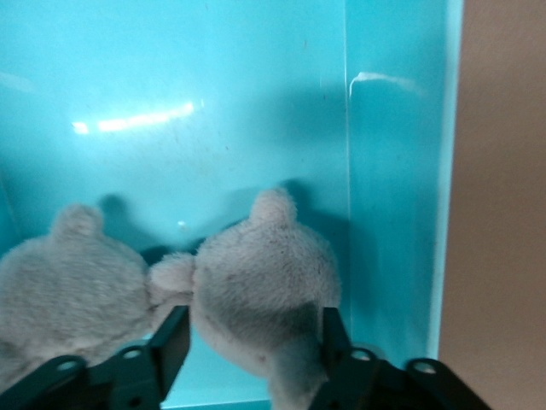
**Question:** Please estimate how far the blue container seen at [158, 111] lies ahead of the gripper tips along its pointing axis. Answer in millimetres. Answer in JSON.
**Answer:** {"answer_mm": 43}

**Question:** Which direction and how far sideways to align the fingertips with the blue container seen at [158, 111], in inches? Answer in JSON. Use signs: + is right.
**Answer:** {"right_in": -2.4}

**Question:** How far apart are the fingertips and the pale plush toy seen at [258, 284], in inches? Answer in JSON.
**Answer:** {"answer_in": 1.0}

